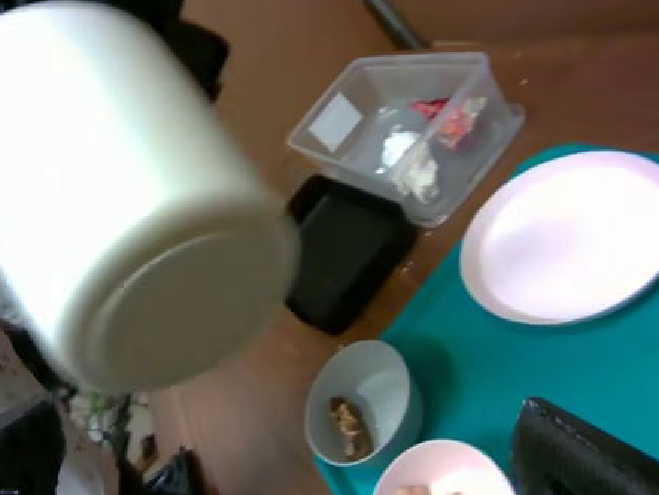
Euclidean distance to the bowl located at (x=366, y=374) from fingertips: 42.3 centimeters.
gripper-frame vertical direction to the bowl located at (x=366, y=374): Down.
